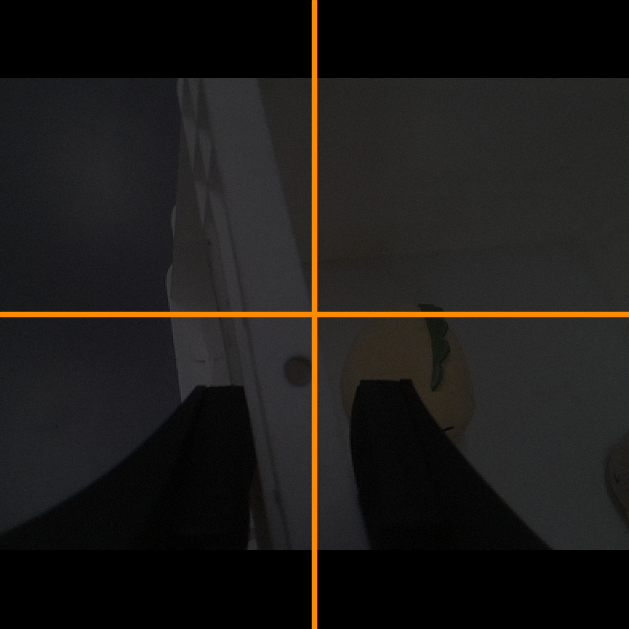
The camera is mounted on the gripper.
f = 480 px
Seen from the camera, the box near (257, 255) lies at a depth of 106 mm.
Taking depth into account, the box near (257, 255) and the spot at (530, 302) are 359 mm apart.
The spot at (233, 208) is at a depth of 108 mm.
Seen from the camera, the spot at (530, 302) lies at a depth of 405 mm.
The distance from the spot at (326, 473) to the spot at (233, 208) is 59 mm.
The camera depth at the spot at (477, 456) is 330 mm.
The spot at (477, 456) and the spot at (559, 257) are 217 mm apart.
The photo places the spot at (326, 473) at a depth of 88 mm.
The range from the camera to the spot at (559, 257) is 445 mm.
